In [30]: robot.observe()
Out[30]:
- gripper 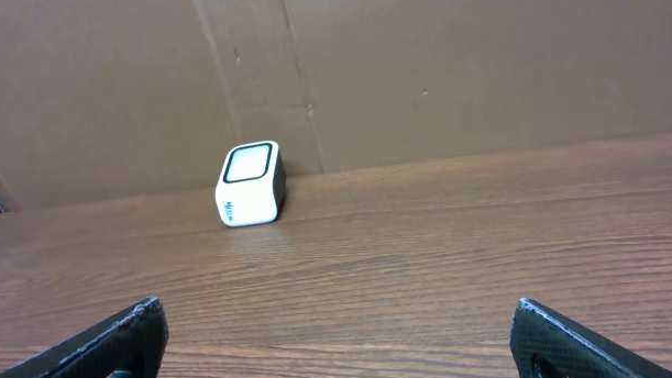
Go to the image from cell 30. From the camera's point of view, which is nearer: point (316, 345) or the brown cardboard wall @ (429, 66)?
Point (316, 345), by the look of it.
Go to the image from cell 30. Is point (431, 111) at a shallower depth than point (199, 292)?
no
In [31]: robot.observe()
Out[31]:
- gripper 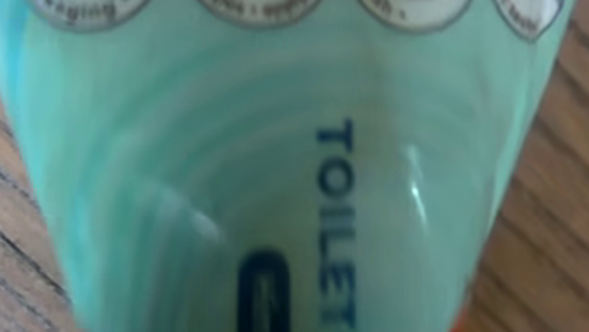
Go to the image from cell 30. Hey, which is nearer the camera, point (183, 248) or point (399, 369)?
That would be point (399, 369).
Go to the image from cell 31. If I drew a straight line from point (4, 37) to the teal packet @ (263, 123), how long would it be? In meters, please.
approx 0.039 meters
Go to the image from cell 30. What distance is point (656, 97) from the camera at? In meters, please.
It's roughly 0.516 meters from the lens.
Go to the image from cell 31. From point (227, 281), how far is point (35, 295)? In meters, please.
~0.045 meters
